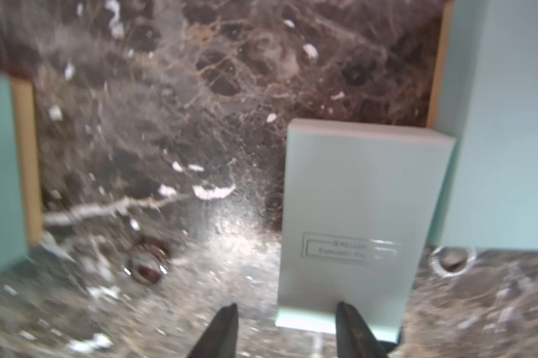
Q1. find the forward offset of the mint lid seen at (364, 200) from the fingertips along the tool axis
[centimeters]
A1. 0.7 cm

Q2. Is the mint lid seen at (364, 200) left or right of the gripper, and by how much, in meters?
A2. right 0.026 m

